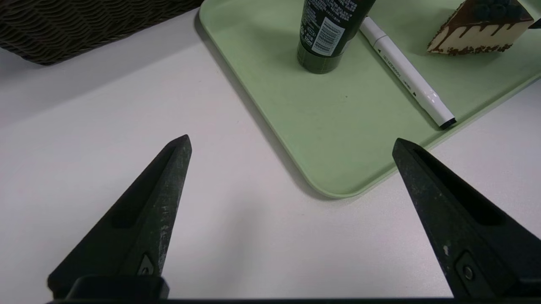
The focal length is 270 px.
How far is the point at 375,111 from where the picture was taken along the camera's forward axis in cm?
27.4

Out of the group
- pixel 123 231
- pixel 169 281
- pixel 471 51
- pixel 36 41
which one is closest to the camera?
pixel 123 231

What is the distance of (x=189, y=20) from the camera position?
0.311 m

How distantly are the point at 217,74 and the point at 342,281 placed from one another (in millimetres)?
228

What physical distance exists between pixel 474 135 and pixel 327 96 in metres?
0.152

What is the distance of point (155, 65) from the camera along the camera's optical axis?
0.938ft

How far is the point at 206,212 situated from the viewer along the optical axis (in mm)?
233

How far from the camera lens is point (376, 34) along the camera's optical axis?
0.954 ft

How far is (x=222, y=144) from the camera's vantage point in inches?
10.09

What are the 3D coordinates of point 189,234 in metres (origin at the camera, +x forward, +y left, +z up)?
(0.225, 0.067, -0.067)

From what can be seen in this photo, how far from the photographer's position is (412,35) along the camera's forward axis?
313mm

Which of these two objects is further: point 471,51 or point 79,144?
point 471,51

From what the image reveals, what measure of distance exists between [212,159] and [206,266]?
0.299ft

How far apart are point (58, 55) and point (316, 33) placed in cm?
25.6

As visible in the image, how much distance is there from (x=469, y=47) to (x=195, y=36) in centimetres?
29.9

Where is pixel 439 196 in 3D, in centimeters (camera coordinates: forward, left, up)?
(8.8, -5.5, -1.4)

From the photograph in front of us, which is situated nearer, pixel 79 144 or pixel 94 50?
pixel 79 144

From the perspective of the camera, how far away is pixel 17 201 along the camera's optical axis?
0.751 feet

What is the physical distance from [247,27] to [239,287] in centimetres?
26.6

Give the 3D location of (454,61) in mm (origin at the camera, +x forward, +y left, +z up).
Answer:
(302, -206, 104)

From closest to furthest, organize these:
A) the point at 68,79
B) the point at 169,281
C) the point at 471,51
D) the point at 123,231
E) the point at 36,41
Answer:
the point at 123,231, the point at 169,281, the point at 36,41, the point at 68,79, the point at 471,51

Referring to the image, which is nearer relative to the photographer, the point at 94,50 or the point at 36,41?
the point at 36,41

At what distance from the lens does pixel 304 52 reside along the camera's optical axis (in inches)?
10.69
